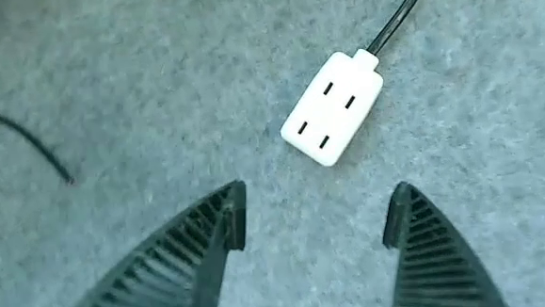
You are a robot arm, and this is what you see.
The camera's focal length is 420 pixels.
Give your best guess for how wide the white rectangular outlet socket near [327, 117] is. I'd say 3.1 cm.
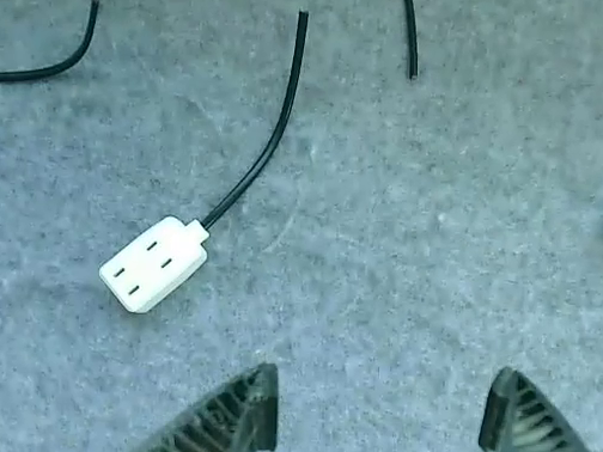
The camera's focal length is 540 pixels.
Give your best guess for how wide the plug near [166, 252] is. I'd say 3.2 cm.
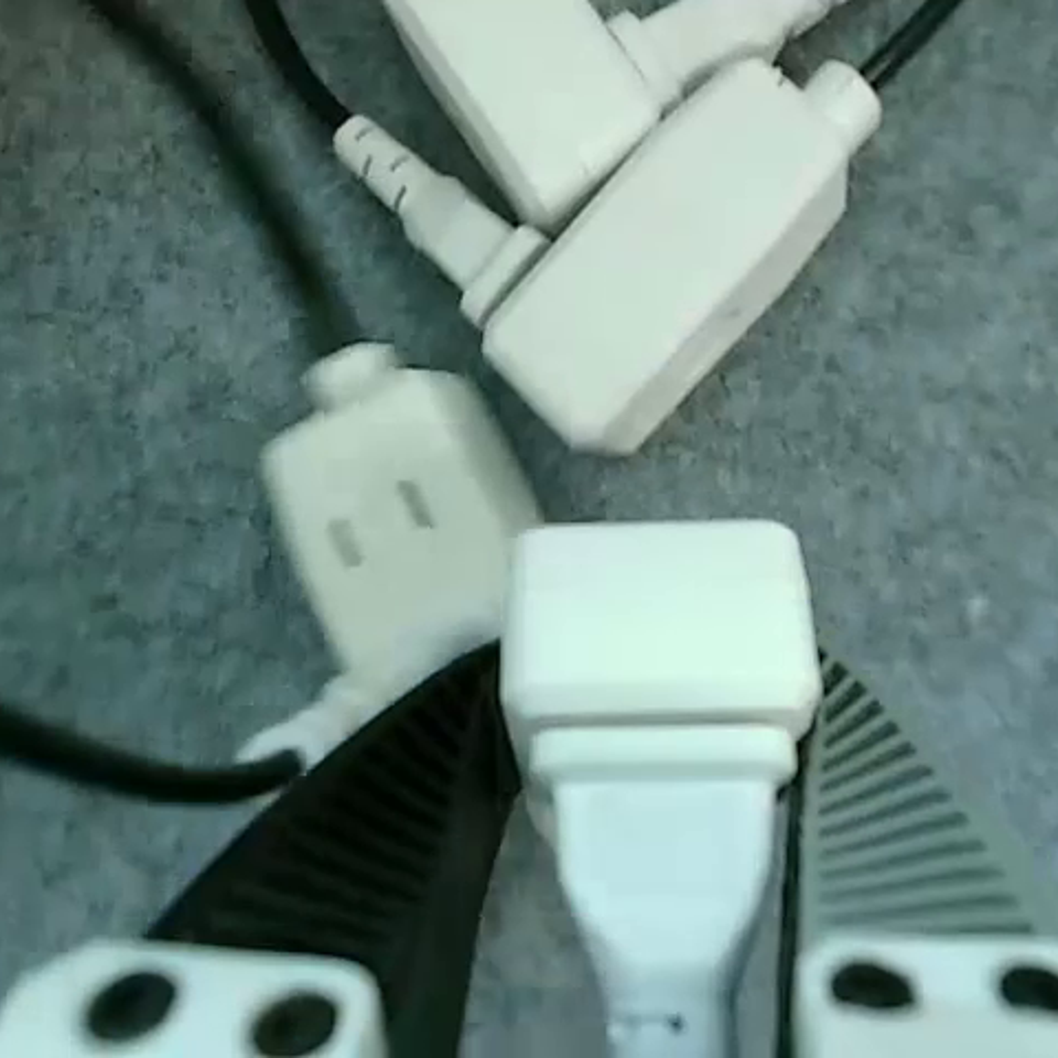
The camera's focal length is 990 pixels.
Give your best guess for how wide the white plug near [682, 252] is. I'd say 2.6 cm.
